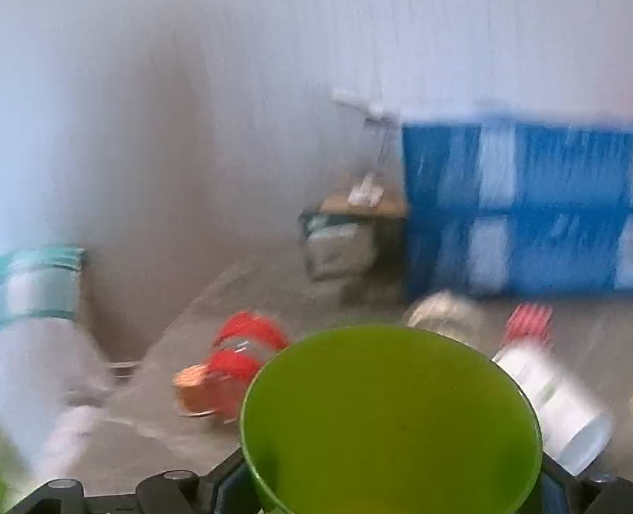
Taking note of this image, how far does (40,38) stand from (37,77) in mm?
73

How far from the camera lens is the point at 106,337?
958 mm

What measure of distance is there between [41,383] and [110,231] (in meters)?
0.290

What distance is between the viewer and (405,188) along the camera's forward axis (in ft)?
1.831

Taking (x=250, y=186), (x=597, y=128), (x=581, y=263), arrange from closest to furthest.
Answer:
(x=597, y=128) < (x=581, y=263) < (x=250, y=186)

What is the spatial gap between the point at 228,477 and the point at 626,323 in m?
0.503

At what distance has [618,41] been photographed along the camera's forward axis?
0.706 m

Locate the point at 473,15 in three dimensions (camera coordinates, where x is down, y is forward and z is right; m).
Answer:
(-0.378, 0.733, 0.225)

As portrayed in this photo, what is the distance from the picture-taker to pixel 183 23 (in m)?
0.788

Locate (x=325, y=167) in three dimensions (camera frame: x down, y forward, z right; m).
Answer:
(-0.141, 0.830, 0.011)

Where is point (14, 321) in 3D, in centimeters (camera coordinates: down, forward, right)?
(9.4, 82.4, -53.5)

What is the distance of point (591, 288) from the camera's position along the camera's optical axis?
55.9 centimetres

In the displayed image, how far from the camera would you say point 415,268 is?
23.30 inches

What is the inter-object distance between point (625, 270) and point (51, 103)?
0.938m

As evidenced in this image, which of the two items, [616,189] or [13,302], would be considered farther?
[13,302]

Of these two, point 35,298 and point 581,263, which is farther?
point 35,298

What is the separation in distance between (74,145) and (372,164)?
0.522 m

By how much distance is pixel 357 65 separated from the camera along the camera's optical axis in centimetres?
77.8

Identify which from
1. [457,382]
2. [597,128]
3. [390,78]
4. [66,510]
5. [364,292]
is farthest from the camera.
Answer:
[390,78]

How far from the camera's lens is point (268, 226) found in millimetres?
867

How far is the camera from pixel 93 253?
915 mm

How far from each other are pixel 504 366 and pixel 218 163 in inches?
24.95

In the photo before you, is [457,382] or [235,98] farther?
[235,98]
